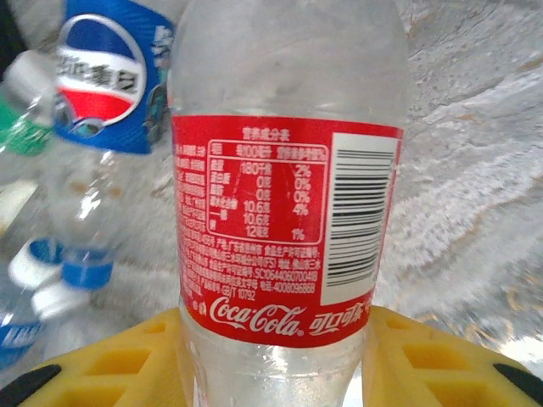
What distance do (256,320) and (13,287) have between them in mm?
239

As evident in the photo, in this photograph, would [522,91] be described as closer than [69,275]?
Yes

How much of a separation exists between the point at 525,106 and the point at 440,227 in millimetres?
70

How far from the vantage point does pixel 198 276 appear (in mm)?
68

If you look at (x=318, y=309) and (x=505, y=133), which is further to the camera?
(x=505, y=133)

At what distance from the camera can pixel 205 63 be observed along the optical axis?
63mm

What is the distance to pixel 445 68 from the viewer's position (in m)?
0.166

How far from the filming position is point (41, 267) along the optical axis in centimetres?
22.2

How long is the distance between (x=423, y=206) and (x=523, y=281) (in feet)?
0.201

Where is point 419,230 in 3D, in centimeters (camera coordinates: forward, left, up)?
(18.0, -8.0, -1.4)

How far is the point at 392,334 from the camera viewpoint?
73mm

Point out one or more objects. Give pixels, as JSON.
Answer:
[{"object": "clear Coca-Cola bottle", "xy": [284, 212]}]

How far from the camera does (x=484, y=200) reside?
0.168 m

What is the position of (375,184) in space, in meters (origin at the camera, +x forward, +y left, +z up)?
(0.064, -0.020, 0.004)

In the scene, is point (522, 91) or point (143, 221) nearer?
point (522, 91)

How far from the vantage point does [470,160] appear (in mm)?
168

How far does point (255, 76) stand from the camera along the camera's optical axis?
0.194 feet

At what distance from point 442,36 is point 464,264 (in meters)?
0.118
